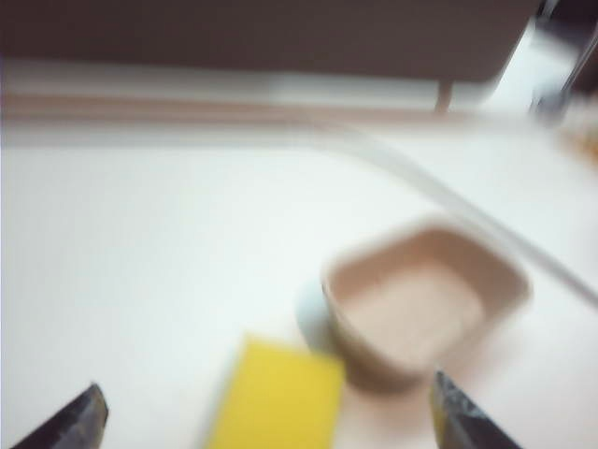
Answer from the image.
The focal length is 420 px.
Please report the distance between the lens and pixel (291, 58).
Options: 62.1 cm | 102.7 cm
62.1 cm
What's the distance between pixel (33, 119) and pixel (566, 161)?
Options: 79.4 cm | 38.7 cm | 162.6 cm
79.4 cm
Give me the direct distance from pixel (94, 86) to pixel (532, 49).
Options: 292.3 cm | 636.5 cm | 134.3 cm | 61.7 cm
134.3 cm
Farther one, pixel (9, 418) or pixel (532, 49)?
Options: pixel (9, 418) | pixel (532, 49)
pixel (532, 49)
